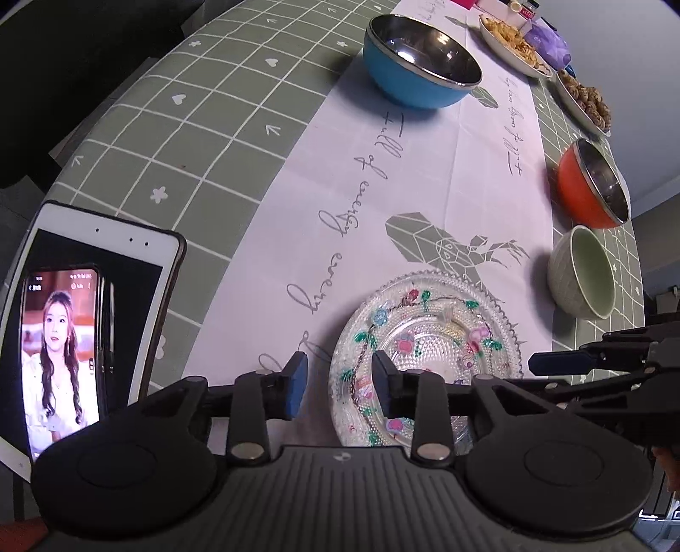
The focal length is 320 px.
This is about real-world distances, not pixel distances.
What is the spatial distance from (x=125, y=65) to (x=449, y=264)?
47.0 cm

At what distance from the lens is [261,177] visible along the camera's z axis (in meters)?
0.229

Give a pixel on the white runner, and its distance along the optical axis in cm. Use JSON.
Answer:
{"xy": [425, 178], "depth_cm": 27.7}

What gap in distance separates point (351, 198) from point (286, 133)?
83mm

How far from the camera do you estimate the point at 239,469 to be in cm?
5.4

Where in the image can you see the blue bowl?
(420, 66)

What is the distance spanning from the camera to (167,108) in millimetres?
223

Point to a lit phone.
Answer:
(61,361)

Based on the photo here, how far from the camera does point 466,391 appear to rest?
0.311 feet

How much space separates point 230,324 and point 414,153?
22.6 centimetres

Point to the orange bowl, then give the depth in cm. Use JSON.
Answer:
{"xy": [593, 187], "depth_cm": 27.5}

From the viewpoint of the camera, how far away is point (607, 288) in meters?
0.263

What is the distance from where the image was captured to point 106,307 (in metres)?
0.160

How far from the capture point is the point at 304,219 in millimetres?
228

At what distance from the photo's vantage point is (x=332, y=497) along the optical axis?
0.156 feet

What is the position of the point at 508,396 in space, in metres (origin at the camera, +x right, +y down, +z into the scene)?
(0.051, 0.034, 0.082)

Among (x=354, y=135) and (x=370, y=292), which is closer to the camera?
(x=370, y=292)

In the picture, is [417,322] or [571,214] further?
[571,214]

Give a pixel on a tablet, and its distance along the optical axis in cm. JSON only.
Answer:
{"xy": [98, 306], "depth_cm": 15.3}

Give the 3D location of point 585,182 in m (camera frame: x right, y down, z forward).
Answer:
(0.294, -0.121, 0.282)

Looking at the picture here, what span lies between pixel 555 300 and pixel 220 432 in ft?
1.059

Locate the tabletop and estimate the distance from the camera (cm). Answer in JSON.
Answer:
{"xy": [169, 140], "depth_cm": 21.5}

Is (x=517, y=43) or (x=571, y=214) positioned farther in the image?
(x=517, y=43)
